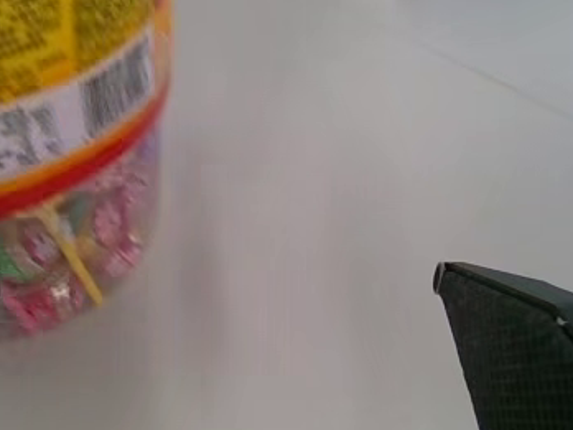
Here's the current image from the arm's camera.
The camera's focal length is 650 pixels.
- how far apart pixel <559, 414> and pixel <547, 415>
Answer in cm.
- 0.2 centimetres.
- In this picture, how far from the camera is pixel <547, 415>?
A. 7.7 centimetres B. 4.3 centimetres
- A
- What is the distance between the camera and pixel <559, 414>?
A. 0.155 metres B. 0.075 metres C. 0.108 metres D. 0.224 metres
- B
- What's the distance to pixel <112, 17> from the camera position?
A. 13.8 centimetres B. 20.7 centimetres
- A
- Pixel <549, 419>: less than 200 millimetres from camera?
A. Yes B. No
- A
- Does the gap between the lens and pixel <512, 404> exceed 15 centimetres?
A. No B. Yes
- A
